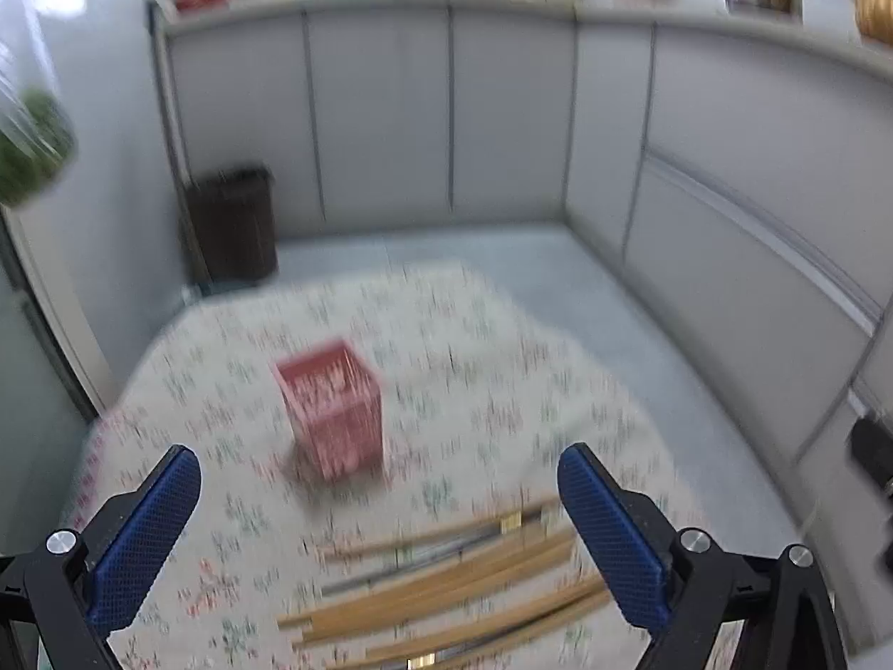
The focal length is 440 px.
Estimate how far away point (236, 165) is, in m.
1.204
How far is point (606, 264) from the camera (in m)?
1.204
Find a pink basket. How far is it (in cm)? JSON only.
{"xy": [324, 432], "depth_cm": 35.1}
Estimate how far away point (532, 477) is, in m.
0.382
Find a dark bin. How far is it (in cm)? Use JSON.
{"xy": [229, 207], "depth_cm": 101.6}
